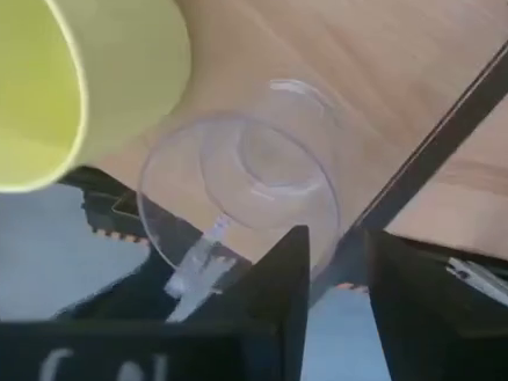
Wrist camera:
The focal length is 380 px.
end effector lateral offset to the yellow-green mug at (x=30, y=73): 0.13 meters to the left
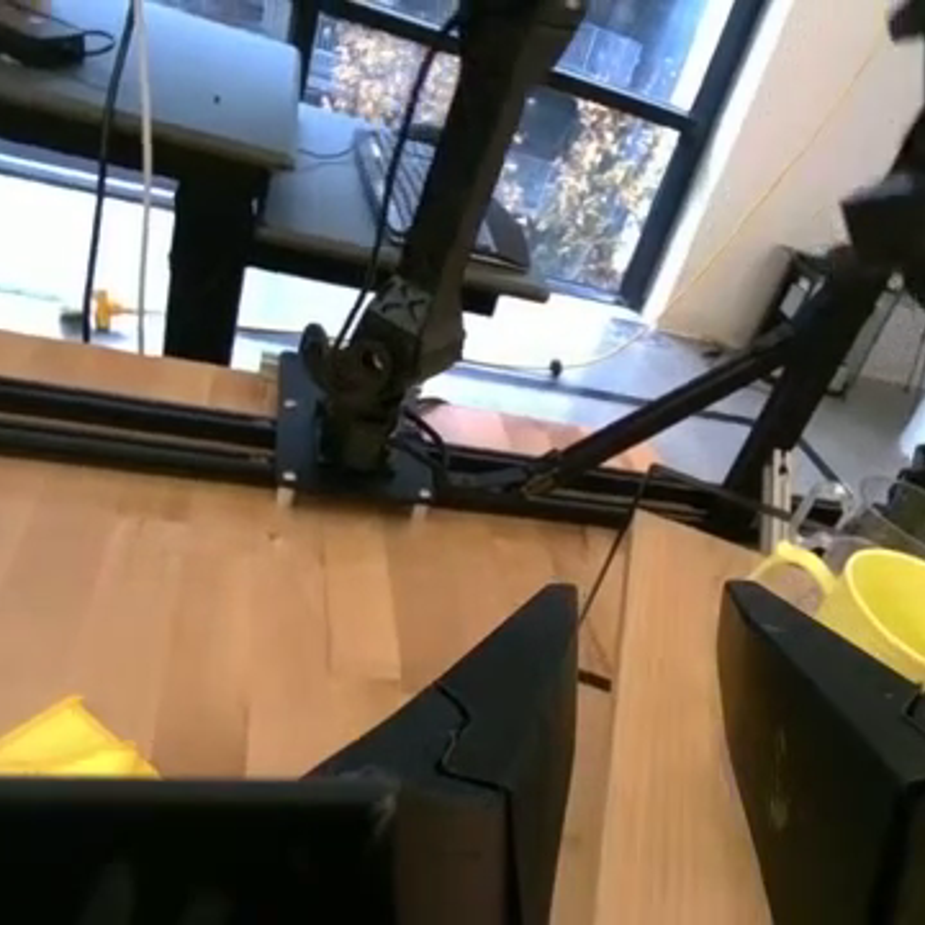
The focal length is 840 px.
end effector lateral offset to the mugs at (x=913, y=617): 0.15 meters to the right
